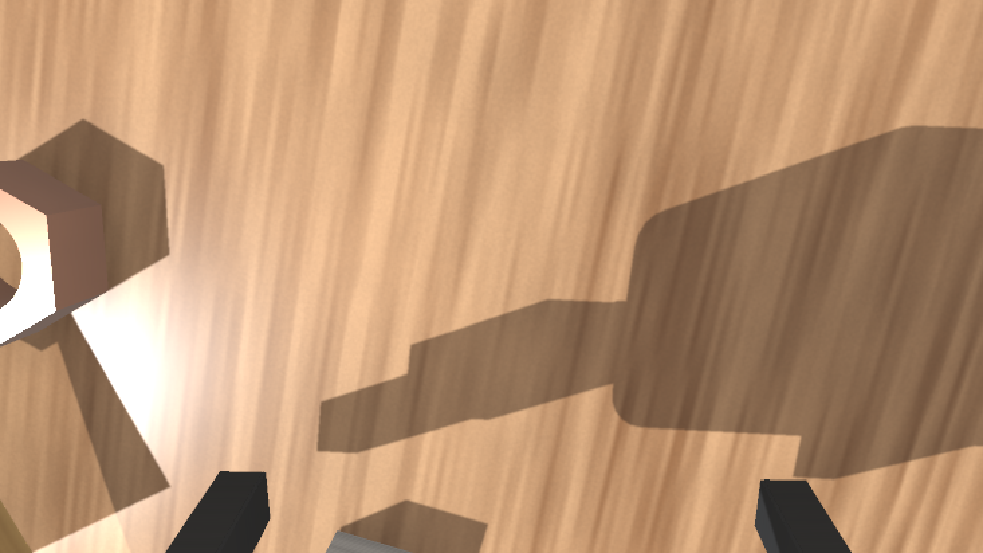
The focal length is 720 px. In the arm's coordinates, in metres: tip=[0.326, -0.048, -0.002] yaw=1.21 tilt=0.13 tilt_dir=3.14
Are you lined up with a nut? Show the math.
Nut: at (44, 242)
Going straight down, the gripper lands at: (516, 465)
Gap right in the image ≈ -0.088 m
Gap up in the image ≈ 0.050 m
Image right, in the arm's axes = (cos(yaw), sin(yaw)) = (cos(1.21), sin(1.21)) = (0.353, 0.936)
Image up, in the arm's axes = (-sin(yaw), cos(yaw)) = (-0.936, 0.353)
Move = gap right × image right + gap up × image up = -0.088 × (0.353, 0.936) + 0.050 × (-0.936, 0.353) = (-0.078, -0.065) m
New position = tip + move = (0.326, -0.048) + (-0.078, -0.065) = (0.248, -0.113) m
Distance to move = √((-0.078)² + (-0.065)²) = 0.102 m
Lined up (within 0.02 m)? 0.102 ≥ 0.02, so no
